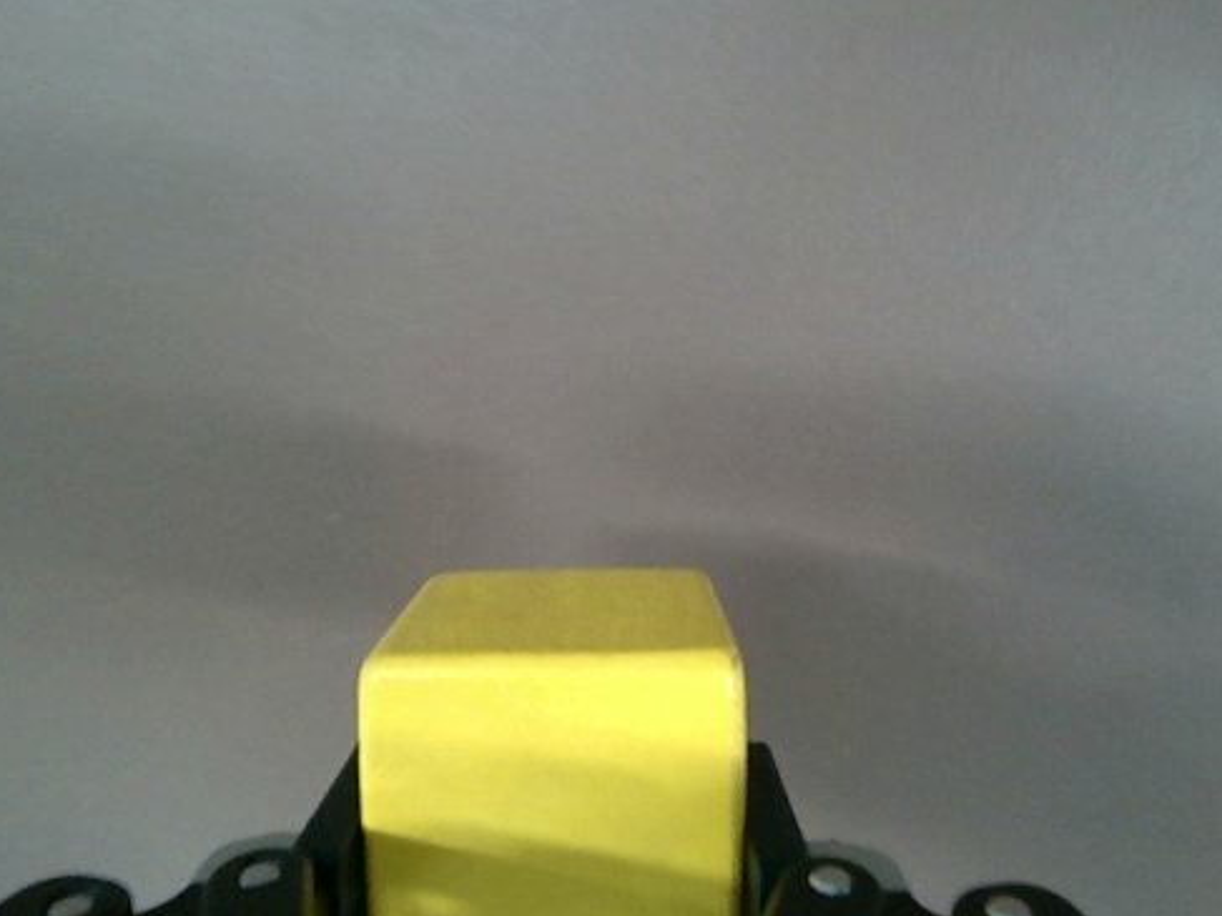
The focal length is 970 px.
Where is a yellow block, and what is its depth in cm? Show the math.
Position in the image: (555, 713)
Edges: (361, 795), (742, 787)
Apparent span = √((742 − 361)² + (795 − 787)²) = 381 px
Actual span ≈ 4.9 cm
Distance = focal length × actual span ÷ apparent span = 970 × 4.9 ÷ 381 = 12.5 cm
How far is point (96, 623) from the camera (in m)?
0.277
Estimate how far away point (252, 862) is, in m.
0.119
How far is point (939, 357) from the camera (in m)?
0.241
